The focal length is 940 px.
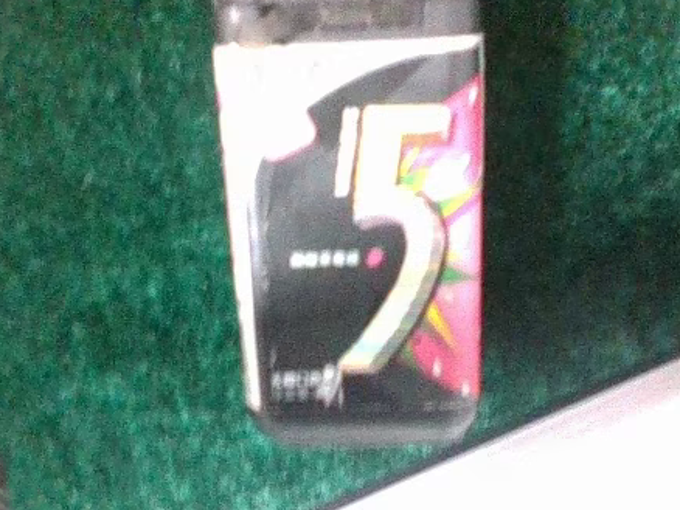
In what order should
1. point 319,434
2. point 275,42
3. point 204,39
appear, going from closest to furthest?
1. point 275,42
2. point 319,434
3. point 204,39

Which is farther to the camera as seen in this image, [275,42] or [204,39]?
[204,39]

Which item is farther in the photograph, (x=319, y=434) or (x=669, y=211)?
(x=669, y=211)

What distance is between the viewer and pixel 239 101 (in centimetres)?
14.1

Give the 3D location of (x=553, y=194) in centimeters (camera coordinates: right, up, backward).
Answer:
(4.3, 1.2, -19.2)

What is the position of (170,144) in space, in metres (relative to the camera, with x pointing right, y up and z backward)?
(-0.034, 0.022, -0.190)

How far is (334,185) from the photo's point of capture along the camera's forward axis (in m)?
0.14

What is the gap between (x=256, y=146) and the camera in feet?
0.47

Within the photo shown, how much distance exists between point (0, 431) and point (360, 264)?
10.6 cm

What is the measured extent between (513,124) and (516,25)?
0.02 metres

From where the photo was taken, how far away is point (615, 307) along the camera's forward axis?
199 mm

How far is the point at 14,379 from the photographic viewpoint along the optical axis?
0.676 feet

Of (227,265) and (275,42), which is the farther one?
(227,265)

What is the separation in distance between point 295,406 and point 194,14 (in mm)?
78

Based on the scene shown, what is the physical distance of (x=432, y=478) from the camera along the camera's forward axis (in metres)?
0.19

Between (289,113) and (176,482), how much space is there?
0.11 meters

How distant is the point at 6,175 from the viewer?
0.19 m

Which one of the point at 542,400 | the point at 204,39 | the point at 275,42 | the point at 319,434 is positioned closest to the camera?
the point at 275,42

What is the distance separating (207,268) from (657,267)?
93 mm

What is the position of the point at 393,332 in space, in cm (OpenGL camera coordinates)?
(0.9, -1.3, -15.3)

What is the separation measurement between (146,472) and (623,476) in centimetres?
10.3

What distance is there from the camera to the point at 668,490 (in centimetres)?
18.5

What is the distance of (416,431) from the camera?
0.16 m
